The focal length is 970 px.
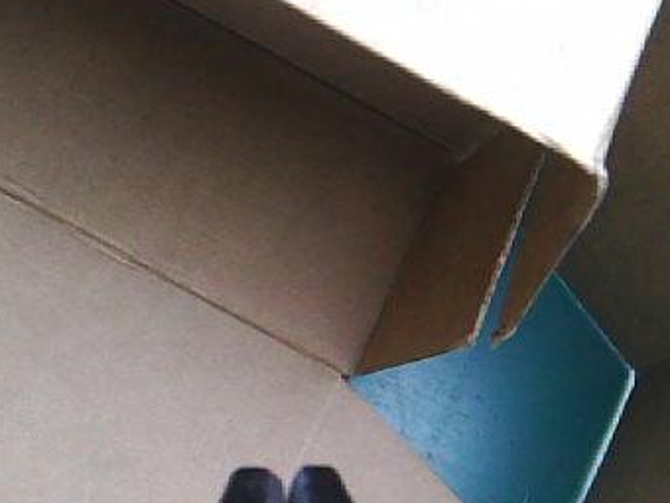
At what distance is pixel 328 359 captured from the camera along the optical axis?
13.45 inches

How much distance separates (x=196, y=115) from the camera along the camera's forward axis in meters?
0.357

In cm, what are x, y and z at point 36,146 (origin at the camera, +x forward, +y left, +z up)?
(33.8, 10.5, 3.7)

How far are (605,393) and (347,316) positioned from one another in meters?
0.098

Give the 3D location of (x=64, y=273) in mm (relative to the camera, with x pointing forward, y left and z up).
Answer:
(328, 93, -7)

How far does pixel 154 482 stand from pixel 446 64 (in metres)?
0.195

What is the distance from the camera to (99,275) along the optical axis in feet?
1.086

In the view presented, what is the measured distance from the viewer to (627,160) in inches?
11.90

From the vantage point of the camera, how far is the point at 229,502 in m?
0.106

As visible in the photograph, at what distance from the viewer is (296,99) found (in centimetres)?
36.7

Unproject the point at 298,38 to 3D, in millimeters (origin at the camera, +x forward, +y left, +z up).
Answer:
(356, 13, 77)

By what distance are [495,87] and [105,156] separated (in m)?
0.200

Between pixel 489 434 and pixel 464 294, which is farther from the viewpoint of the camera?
pixel 489 434

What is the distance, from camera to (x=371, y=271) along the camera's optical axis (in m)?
0.354

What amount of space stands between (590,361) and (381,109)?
0.397ft

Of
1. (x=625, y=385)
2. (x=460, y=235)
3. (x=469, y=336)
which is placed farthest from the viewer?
(x=625, y=385)

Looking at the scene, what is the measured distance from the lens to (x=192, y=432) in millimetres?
324

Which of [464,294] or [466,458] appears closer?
[464,294]

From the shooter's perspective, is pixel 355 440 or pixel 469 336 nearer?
pixel 469 336

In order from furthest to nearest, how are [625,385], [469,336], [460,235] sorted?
[625,385]
[460,235]
[469,336]

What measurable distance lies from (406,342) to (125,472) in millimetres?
103

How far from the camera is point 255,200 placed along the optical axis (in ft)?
1.156

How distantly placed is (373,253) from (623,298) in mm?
88
